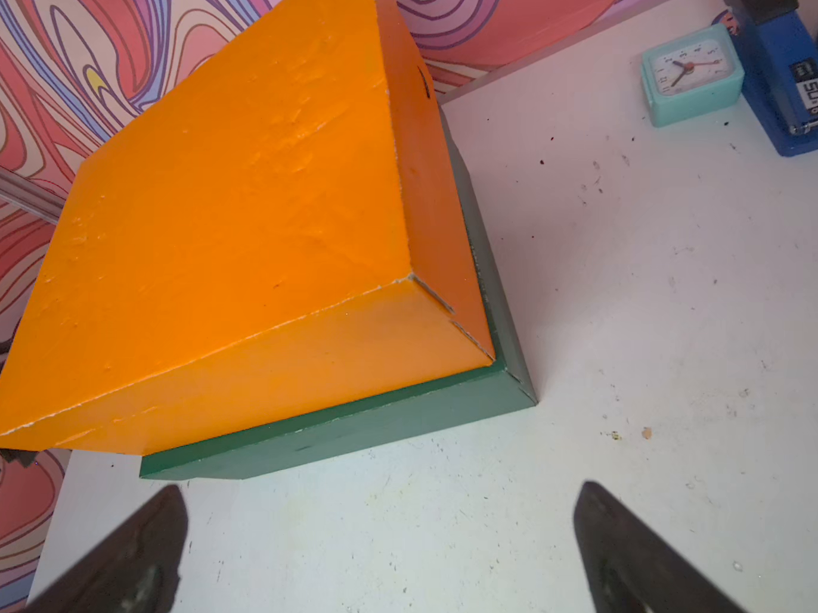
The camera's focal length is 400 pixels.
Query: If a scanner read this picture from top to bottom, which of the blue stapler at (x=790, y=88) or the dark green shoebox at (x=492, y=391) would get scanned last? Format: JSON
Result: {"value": "the dark green shoebox"}
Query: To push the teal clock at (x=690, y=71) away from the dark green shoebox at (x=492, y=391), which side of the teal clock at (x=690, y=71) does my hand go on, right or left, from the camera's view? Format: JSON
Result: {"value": "left"}
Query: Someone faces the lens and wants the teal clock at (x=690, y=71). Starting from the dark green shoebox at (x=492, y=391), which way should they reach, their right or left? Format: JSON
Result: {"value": "left"}
